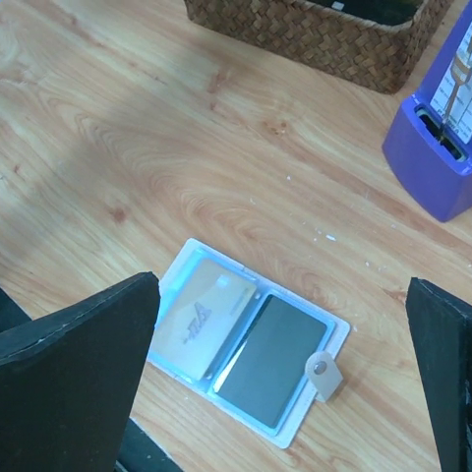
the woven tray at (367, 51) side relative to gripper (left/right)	right
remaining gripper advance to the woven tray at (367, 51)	11.0 inches
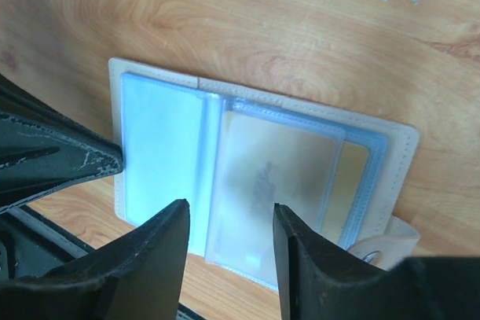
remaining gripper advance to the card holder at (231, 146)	1.3 inches
